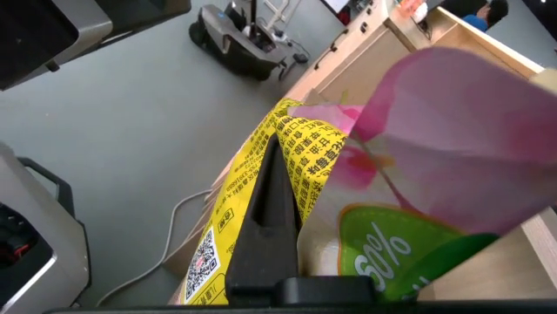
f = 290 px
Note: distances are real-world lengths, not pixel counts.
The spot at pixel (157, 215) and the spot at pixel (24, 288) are 49.8 cm apart.
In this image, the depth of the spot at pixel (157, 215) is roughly 107.4 cm.
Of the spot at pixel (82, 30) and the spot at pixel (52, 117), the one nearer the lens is the spot at pixel (82, 30).
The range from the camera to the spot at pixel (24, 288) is 58.3 cm.
